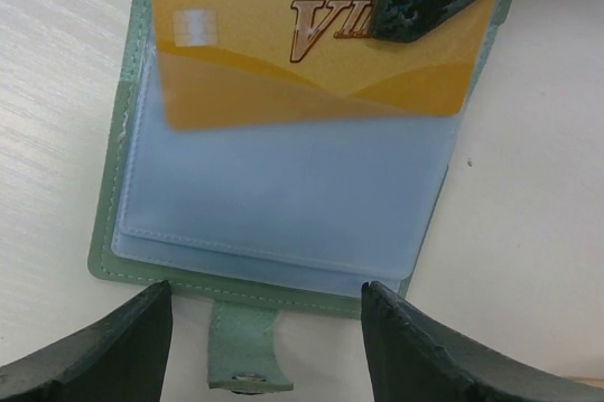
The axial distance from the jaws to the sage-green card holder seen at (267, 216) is 0.014 meters.
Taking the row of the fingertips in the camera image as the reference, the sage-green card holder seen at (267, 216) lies above it.
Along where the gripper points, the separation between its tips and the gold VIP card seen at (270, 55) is 0.035 meters.
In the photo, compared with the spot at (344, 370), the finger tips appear higher.
